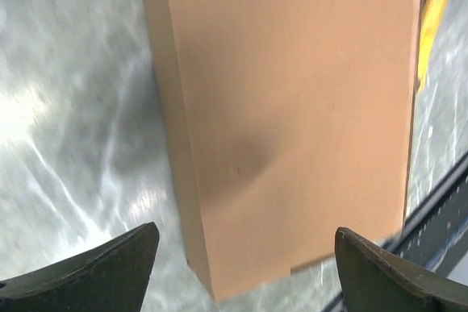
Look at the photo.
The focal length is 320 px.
Moving straight along its axis, the tool tip reaches the level of the box located at (287, 94) after 8.9 cm.
To line the gripper up with the box located at (287, 94), it needs to move 2.3 cm to the right.
